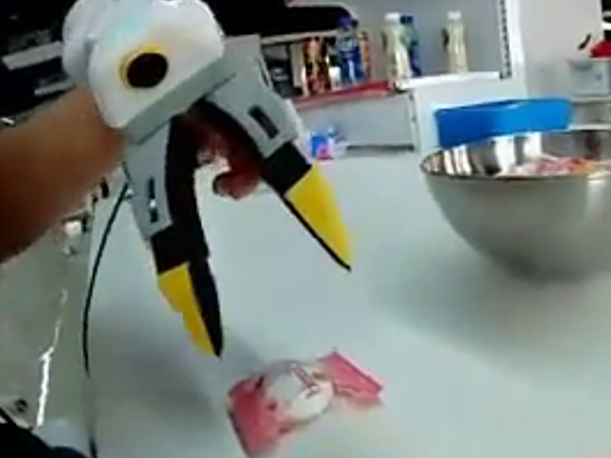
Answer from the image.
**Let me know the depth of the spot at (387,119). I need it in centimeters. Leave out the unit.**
115.0

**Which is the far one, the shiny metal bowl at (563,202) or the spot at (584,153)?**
spot at (584,153)

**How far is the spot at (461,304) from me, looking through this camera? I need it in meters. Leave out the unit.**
0.309

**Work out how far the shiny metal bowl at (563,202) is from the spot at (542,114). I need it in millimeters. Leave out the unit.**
877

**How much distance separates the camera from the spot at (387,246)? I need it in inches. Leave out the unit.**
18.3

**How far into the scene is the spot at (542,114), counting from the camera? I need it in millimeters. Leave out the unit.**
976

